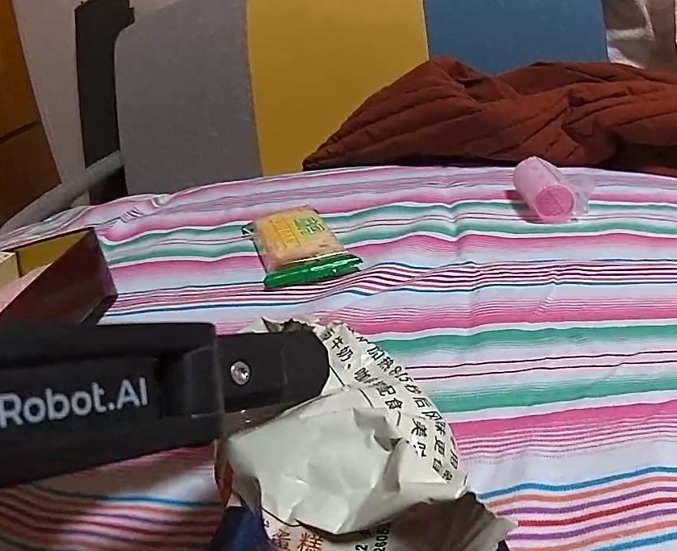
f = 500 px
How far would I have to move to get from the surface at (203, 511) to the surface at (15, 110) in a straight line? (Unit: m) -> 1.640 m
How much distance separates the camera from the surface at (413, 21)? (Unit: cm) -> 91.4 cm
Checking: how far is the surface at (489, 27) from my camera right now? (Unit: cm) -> 88.6 cm
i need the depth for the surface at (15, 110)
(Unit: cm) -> 129.7 cm
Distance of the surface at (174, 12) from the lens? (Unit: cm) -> 103.6 cm
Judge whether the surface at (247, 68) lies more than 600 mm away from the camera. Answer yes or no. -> yes
